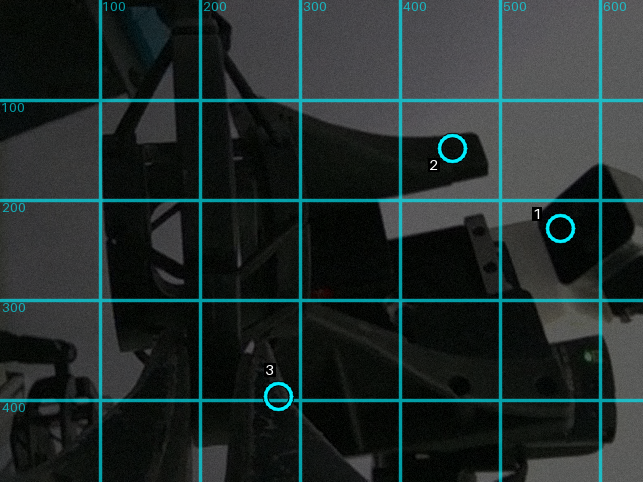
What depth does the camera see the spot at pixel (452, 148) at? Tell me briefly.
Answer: That's 327 millimeters.
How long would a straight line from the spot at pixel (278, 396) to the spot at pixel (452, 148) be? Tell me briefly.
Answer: My estimate is 239 millimeters.
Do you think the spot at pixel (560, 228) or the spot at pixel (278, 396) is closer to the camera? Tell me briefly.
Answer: It looks like the spot at pixel (278, 396) is nearer.
